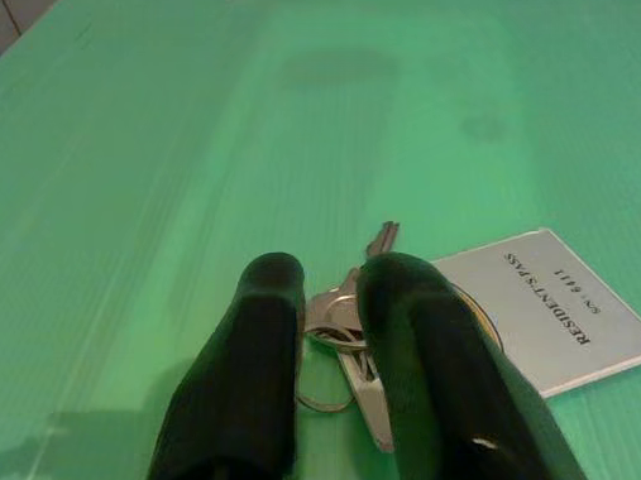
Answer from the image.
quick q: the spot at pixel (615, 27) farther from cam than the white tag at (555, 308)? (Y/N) Y
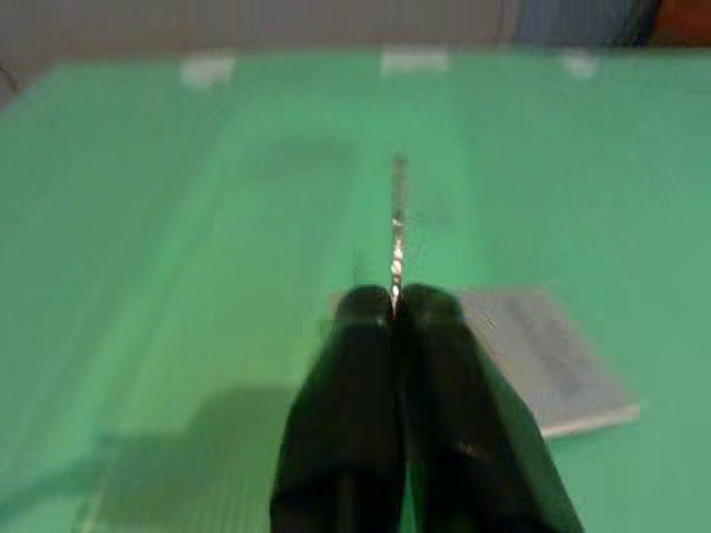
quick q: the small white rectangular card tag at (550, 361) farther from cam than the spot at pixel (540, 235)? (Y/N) N
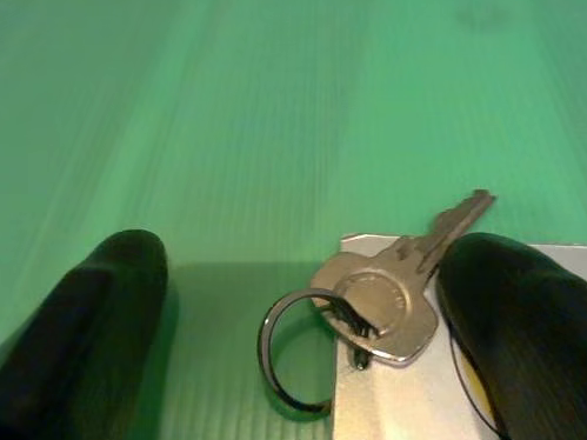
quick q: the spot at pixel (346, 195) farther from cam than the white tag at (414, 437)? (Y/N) Y
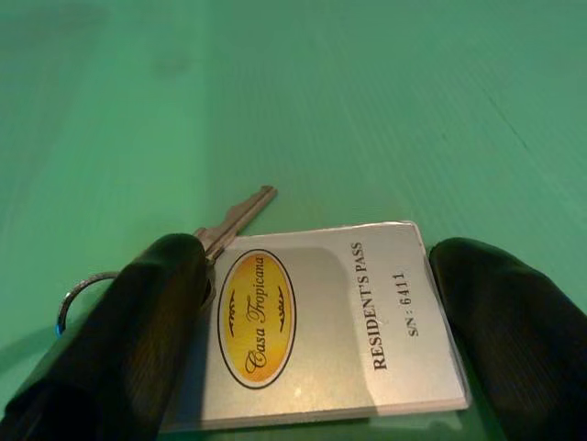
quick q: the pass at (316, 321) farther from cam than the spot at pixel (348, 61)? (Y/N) N
